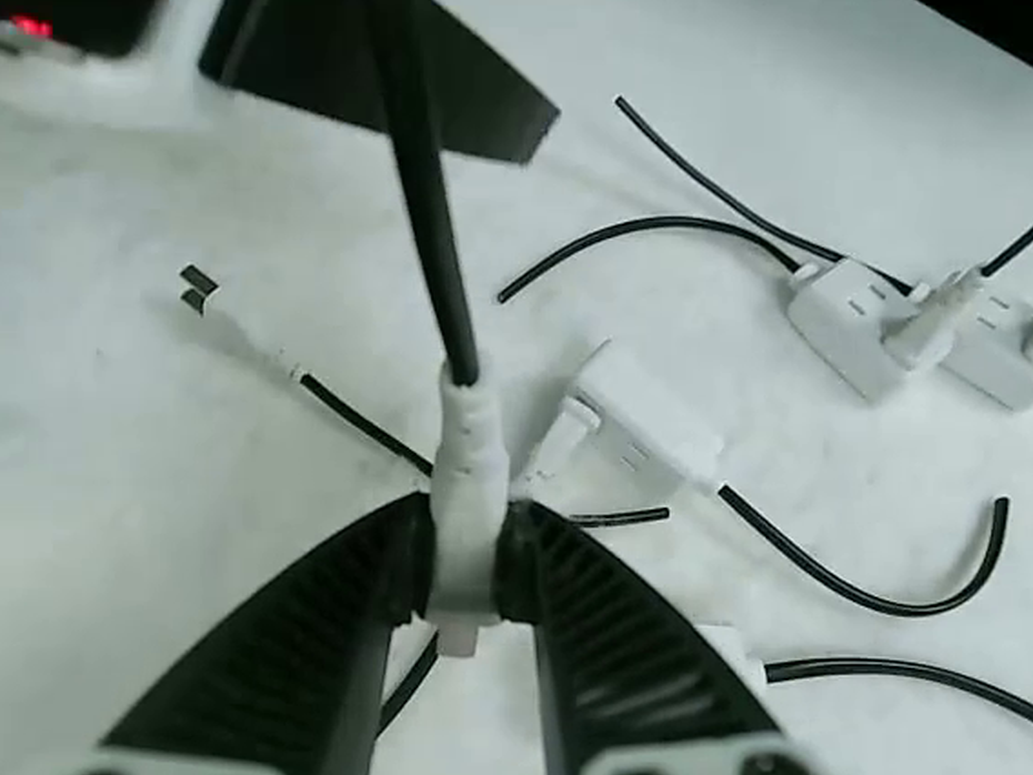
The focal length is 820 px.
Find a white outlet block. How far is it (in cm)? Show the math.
Location: (842, 312)
Edges: (824, 358), (890, 285)
Size in the image = √((890 − 824)² + (358 − 285)²) = 98 px
Actual size ≈ 3.3 cm
Depth = focal length × actual size / size in the image = 820 × 3.3 / 98 = 27.6 cm
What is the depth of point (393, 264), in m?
0.298
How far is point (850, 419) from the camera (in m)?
0.284
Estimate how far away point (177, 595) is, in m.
0.234
